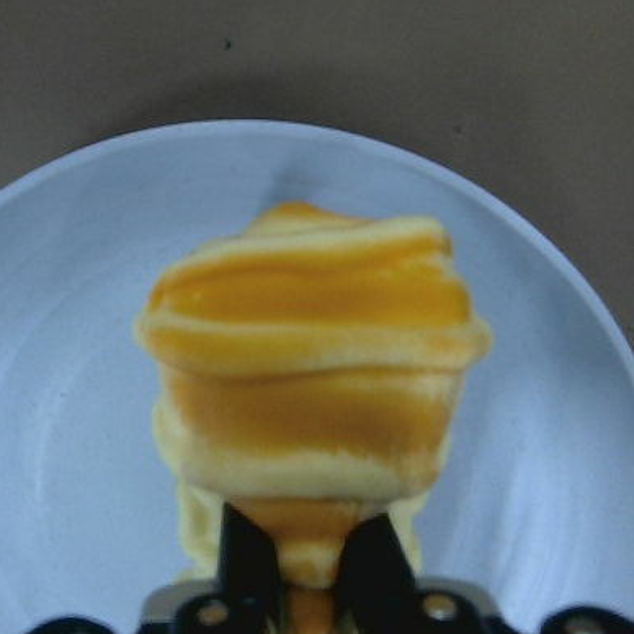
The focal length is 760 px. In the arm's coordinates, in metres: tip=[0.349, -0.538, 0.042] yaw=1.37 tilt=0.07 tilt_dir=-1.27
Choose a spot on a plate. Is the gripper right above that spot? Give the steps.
Plate: pixel (5, 489)
Where the gripper would land: (304, 551)
Gap right in the picture ≈ -0.081 m
Gap up in the picture ≈ -0.005 m, after correcting for the viewing angle (in raw pixels, the point is above the landing spot)
Picture right, in the arm's axes = (cos(yaw), sin(yaw)) = (cos(1.37), sin(1.37)) = (0.199, 0.980)
Picture up, in the arm's axes = (-sin(yaw), cos(yaw)) = (-0.980, 0.199)
Move = gap right × picture right + gap up × picture up = -0.081 × (0.199, 0.980) + (-0.005) × (-0.980, 0.199) = (-0.011, -0.080) m
New position = tip + move = (0.349, -0.538) + (-0.011, -0.080) = (0.338, -0.618) m
Distance to move = √((-0.011)² + (-0.080)²) = 0.081 m
Lined up (within 0.02 m)? 0.081 ≥ 0.02, so no
